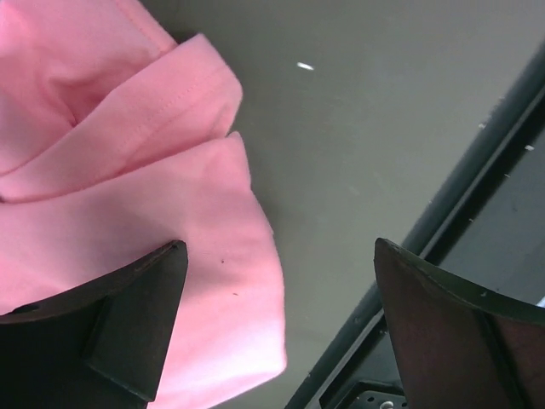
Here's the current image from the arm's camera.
Estimate depth: point (349,80). [millimetres] Roughly is fine. Don't use digits.
One hundred seventy-six millimetres
Camera-to-pink cloth located at (129,170) range? [millimetres] Roughly is fine. Don't use digits.
One hundred forty-one millimetres
Compute the depth of point (51,205) in camera coordinates. [millimetres] Roughly is fine. Don't use digits.
One hundred thirty-three millimetres
Depth estimate for point (346,220), please. [millimetres] Roughly is fine. Don't use digits.
Two hundred sixteen millimetres
Does the camera see point (55,370) at a greater distance than point (358,36)?
No
Depth reading at point (243,335)? [millimetres] Roughly is fine. Don't use digits.
One hundred eighty-five millimetres
the depth at point (117,396)? [millimetres] Roughly is fine. Don't use digits.
Eighty-seven millimetres
